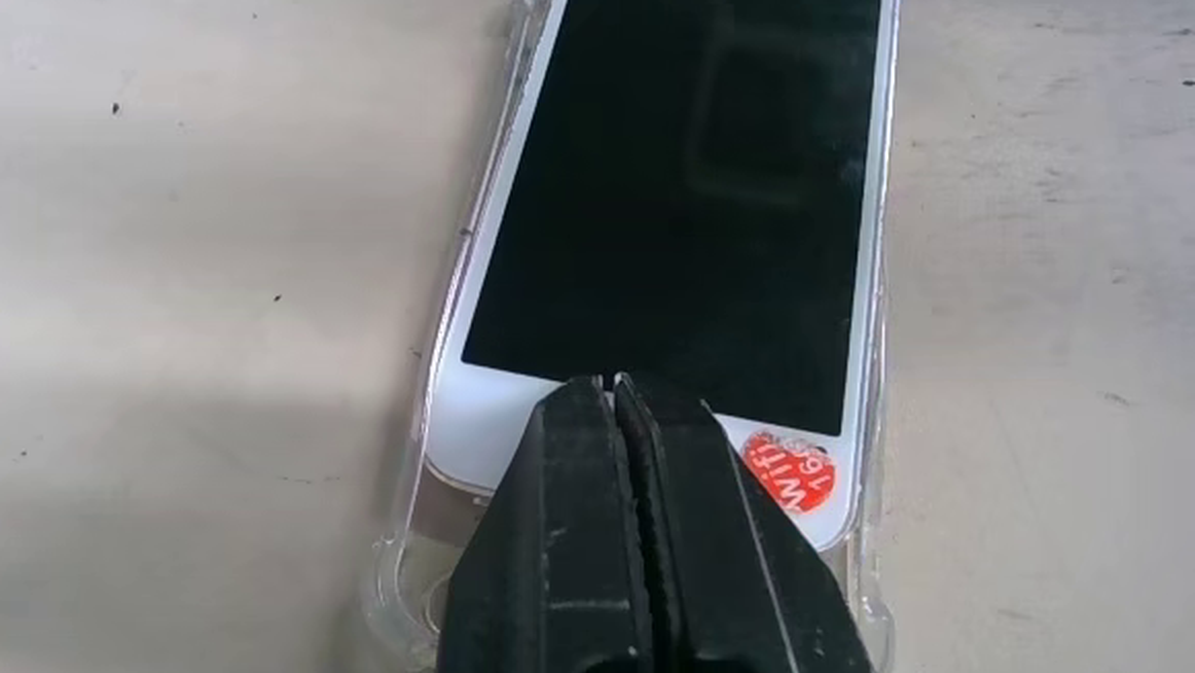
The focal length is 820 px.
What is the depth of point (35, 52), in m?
0.143
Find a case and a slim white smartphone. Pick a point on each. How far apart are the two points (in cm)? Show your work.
Case: pixel (435, 515), depth ≈ 10.3 cm
Slim white smartphone: pixel (681, 217), depth ≈ 11.7 cm
Difference across the image ≈ 5.3 cm
Depth difference = 11.7 - 10.3 = 1.4 cm
Distance = sqrt(difference across the image^2 + depth difference^2) = sqrt(5.3^2 + 1.4^2) = 5.5 cm
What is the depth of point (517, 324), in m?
0.110
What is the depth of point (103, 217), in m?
0.126
